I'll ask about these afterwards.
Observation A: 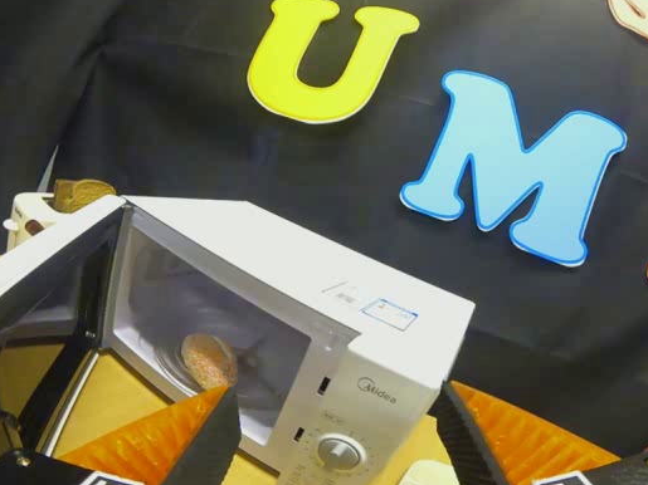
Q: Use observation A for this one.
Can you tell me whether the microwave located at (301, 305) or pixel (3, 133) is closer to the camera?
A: the microwave located at (301, 305)
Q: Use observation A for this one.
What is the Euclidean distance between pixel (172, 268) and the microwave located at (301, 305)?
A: approx. 34.0 centimeters
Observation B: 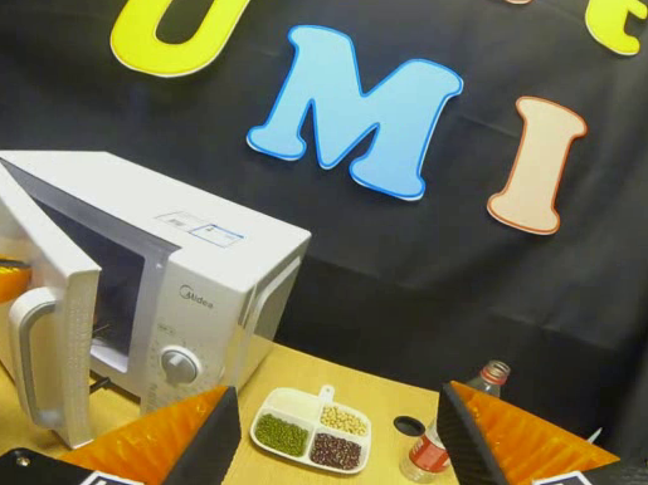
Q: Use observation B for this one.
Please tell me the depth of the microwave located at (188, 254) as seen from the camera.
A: approx. 33.0 centimeters
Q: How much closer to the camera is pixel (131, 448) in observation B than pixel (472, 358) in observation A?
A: 55.0 centimeters
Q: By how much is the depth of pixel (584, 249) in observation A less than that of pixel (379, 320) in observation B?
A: 17.8 centimeters
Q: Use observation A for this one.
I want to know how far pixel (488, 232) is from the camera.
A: approx. 62.8 centimeters
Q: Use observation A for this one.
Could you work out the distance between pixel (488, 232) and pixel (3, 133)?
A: approx. 123.6 centimeters
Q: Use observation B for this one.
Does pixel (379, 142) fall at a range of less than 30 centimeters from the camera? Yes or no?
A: no
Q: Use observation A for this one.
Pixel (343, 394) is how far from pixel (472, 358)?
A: approx. 44.9 centimeters
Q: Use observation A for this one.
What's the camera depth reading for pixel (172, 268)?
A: approx. 58.3 centimeters
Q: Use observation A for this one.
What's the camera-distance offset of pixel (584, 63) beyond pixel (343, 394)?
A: approx. 26.0 centimeters
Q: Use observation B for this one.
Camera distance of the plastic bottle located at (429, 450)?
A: approx. 40.9 centimeters
